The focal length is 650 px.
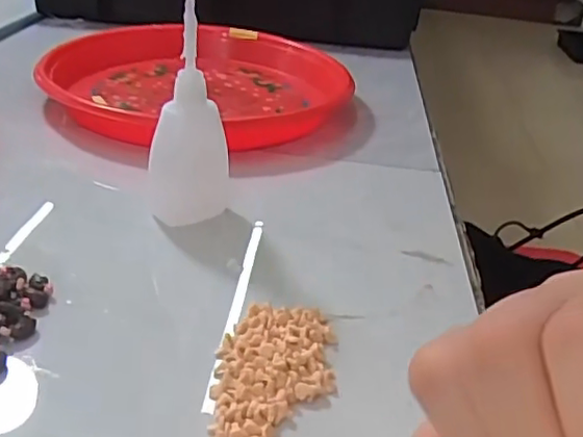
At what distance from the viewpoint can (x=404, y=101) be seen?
562mm

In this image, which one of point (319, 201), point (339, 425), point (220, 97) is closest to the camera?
point (339, 425)

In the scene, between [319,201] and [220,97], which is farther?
[220,97]

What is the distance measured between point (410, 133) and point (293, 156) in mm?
108

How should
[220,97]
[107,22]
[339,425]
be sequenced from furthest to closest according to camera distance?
[107,22] → [220,97] → [339,425]

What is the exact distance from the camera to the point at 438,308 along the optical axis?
30.5 centimetres

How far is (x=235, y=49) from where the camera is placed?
599mm

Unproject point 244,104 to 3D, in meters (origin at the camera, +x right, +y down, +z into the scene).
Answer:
(-0.038, -0.091, 0.515)

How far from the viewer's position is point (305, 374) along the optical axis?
0.841 feet

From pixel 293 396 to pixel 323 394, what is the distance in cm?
1.2

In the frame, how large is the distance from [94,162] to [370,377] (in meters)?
0.23

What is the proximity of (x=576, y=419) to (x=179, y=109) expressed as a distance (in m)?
0.25

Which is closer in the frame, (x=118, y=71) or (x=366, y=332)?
(x=366, y=332)

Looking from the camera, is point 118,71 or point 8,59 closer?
point 118,71

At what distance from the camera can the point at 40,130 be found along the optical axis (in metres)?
0.44

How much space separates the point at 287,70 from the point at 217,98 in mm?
94

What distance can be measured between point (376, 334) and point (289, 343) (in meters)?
0.04

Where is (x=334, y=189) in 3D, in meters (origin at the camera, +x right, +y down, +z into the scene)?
(0.026, -0.018, 0.401)

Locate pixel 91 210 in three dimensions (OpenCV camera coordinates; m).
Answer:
(-0.110, -0.004, 0.355)

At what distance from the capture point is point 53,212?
0.36 m

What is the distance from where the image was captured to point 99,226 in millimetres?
344

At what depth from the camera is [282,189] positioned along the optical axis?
397 mm

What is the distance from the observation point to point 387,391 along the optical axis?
255 millimetres
